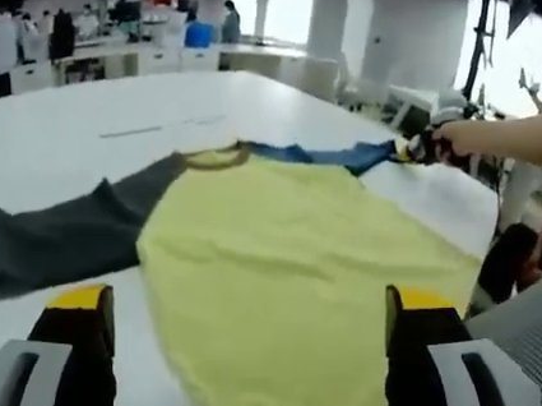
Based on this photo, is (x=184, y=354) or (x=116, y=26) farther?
(x=116, y=26)

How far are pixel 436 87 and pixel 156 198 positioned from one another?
4.514m

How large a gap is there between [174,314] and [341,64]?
3943 mm

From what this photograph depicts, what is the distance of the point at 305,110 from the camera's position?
29.68 inches

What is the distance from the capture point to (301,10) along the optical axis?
4.234 m

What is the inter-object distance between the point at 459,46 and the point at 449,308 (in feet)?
15.264

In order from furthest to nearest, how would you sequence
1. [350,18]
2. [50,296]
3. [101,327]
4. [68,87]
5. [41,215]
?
[350,18]
[68,87]
[41,215]
[50,296]
[101,327]

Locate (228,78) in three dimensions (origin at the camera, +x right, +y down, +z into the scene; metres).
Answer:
(-0.163, -0.496, 0.993)

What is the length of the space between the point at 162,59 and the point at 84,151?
2039 millimetres

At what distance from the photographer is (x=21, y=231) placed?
206mm

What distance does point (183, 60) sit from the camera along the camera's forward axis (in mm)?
2068

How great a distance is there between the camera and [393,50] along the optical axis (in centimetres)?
368.2

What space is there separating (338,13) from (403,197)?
4.050m

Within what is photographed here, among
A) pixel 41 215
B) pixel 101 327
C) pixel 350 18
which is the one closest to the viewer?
pixel 101 327

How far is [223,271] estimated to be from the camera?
24.7 cm

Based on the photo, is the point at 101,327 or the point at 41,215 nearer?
the point at 101,327

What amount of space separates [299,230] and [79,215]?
259 mm

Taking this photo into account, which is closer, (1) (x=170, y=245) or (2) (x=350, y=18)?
(1) (x=170, y=245)

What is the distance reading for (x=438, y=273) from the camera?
0.278 meters

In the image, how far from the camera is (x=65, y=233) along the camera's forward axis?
0.760 ft

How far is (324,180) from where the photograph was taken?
1.325 feet

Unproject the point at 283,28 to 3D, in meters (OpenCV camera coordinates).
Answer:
(0.328, -3.471, 4.639)

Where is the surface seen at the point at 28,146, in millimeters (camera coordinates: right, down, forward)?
(-472, -98, 363)
